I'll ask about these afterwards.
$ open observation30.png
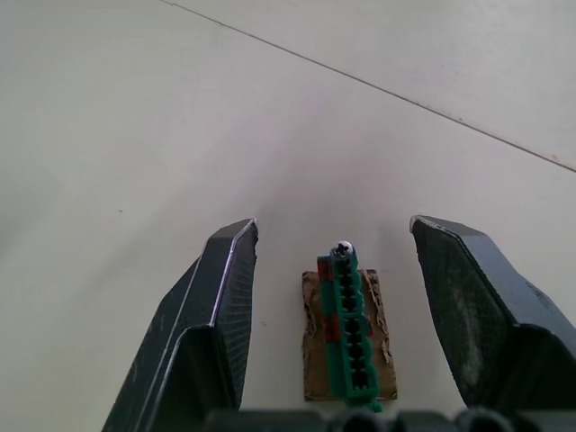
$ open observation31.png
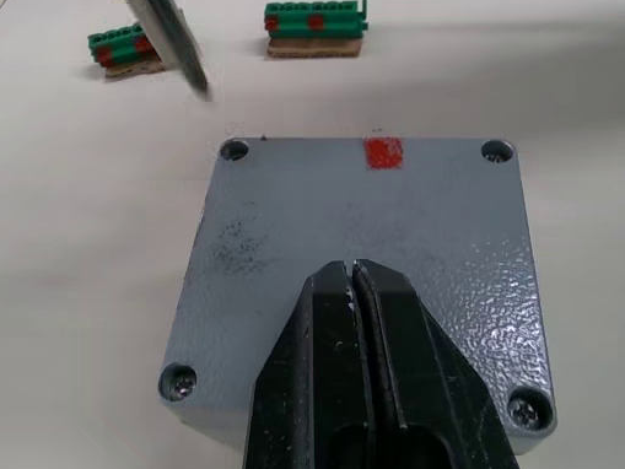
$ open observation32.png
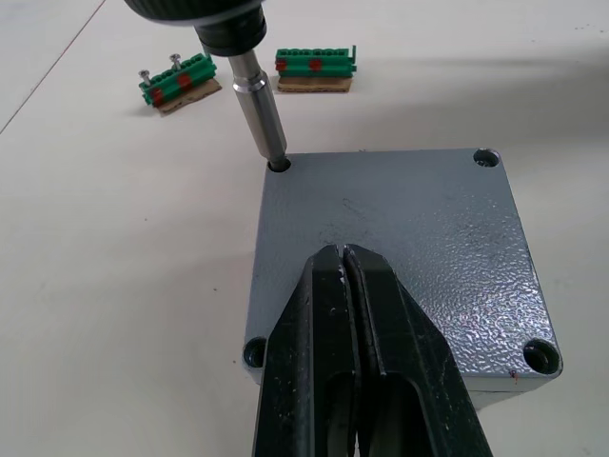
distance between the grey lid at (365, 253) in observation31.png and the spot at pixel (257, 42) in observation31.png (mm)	178
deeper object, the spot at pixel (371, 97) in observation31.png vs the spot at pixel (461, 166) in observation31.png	spot at pixel (371, 97) in observation31.png
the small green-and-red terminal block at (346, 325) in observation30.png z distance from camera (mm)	95
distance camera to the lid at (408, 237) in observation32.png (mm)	110
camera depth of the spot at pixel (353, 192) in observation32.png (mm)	119
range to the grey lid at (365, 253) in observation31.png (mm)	108
